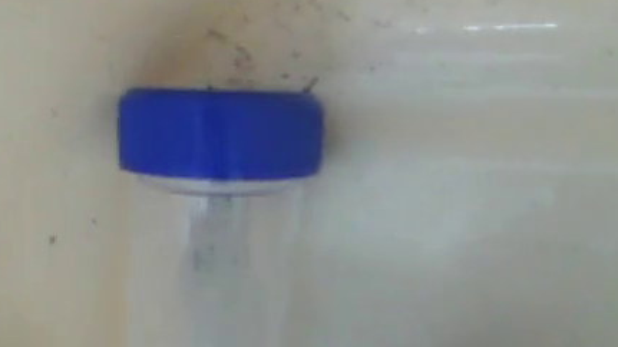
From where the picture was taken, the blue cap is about 4 inches away.
